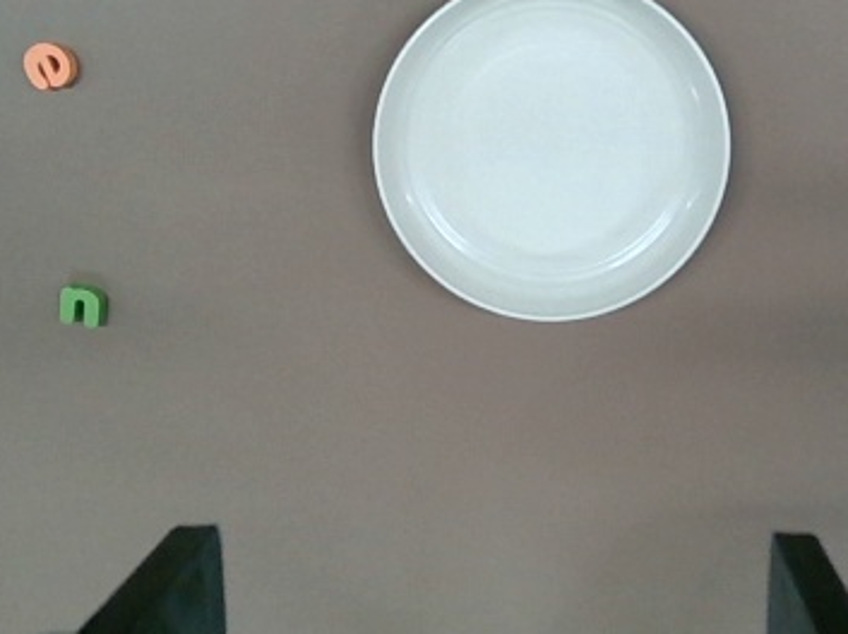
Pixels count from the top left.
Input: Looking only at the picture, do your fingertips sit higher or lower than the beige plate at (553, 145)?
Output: lower
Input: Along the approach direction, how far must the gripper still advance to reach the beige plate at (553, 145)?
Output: 38.2cm
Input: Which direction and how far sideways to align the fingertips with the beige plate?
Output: 0.7cm right
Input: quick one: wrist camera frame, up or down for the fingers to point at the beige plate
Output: up
